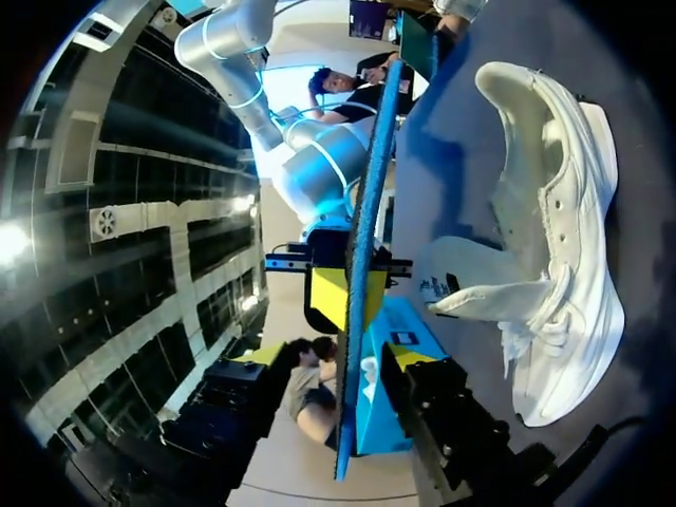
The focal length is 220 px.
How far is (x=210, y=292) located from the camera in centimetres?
514.5

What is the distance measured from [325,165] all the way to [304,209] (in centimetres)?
7.8

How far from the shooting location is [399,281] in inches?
30.85

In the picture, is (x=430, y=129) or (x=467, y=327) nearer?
(x=467, y=327)

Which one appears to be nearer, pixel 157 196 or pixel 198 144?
pixel 157 196

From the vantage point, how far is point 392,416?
35.2 centimetres

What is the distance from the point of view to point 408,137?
686mm

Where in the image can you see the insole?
(364, 244)

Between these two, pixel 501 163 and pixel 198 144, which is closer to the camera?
pixel 501 163

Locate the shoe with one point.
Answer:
(549, 264)

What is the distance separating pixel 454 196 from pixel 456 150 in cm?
9.6

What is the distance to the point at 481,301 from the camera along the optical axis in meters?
0.076

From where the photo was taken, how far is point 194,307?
451.6 centimetres

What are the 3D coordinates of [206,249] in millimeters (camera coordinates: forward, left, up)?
(4979, 3276, 220)

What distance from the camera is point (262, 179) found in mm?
2143

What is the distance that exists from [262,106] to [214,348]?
6.331m

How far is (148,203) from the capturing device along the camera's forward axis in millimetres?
3058

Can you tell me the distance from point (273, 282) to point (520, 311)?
276.9 cm

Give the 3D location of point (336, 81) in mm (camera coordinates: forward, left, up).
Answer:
(1107, -2, 1135)
